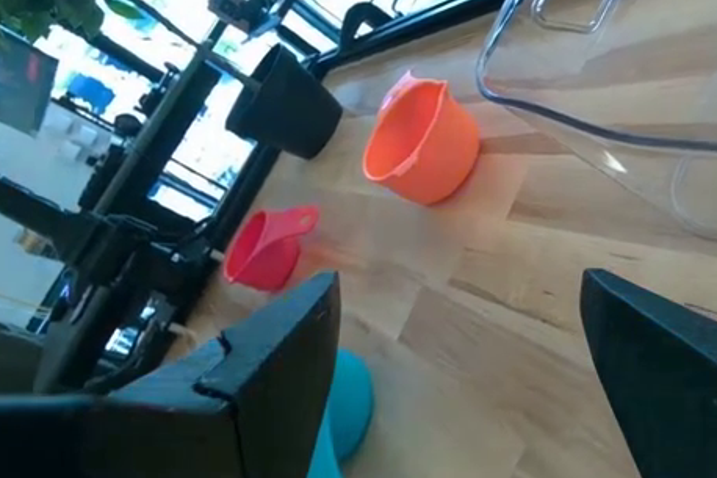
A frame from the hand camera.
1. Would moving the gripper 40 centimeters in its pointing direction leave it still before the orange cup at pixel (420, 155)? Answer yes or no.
no
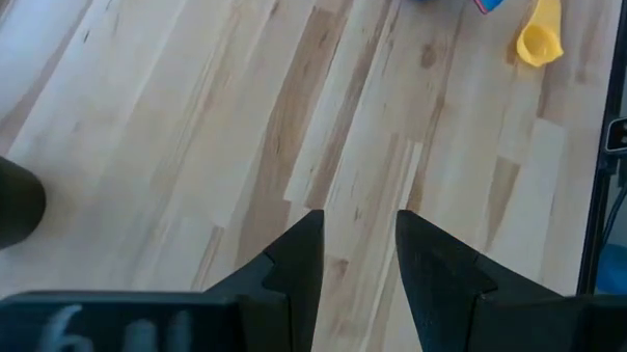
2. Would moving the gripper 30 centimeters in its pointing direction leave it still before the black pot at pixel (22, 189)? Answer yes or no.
no
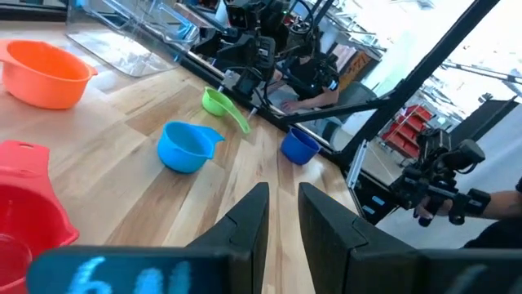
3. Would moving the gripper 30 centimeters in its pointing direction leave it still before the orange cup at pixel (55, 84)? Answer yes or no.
no
